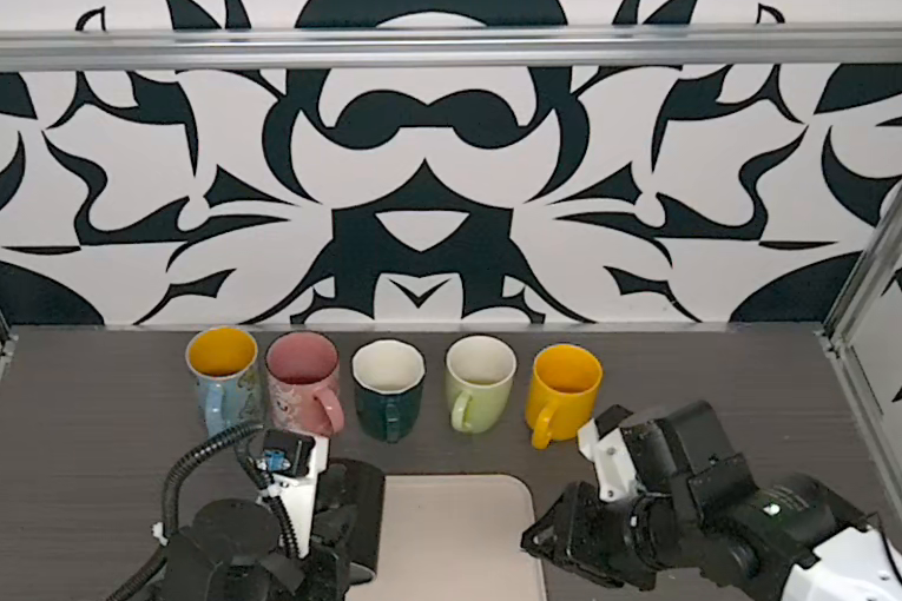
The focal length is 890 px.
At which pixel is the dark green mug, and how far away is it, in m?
(387, 376), 1.089 m
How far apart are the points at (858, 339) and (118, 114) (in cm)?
102.4
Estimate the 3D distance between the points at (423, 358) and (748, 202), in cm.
47.0
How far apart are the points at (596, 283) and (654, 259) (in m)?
0.08
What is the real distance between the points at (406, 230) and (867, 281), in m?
0.62
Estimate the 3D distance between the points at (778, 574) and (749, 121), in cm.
68.4
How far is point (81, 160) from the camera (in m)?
1.08
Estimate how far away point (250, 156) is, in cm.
107.9
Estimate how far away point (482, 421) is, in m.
1.10
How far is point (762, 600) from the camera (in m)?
0.57
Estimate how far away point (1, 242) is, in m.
1.15
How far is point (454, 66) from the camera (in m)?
0.98
